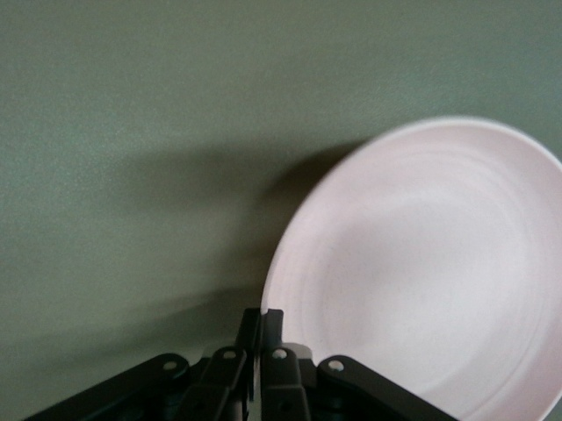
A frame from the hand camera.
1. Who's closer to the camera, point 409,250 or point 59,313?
point 59,313
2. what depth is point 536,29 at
20.9 cm
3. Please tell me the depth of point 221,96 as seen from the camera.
17.0 cm
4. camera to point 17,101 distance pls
15.0 cm
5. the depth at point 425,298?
20.6 cm
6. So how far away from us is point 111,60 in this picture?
15.7 cm
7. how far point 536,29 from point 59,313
31.5 cm
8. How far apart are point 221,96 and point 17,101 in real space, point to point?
9.0 cm
